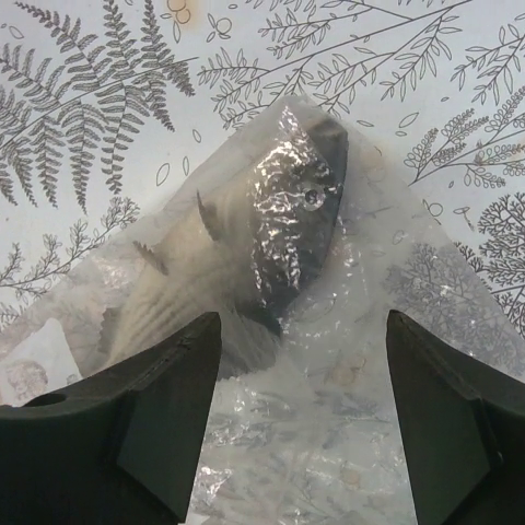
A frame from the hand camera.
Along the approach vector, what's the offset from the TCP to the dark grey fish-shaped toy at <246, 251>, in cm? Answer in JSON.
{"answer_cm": 3.7}
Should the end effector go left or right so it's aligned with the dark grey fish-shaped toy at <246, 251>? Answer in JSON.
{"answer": "left"}
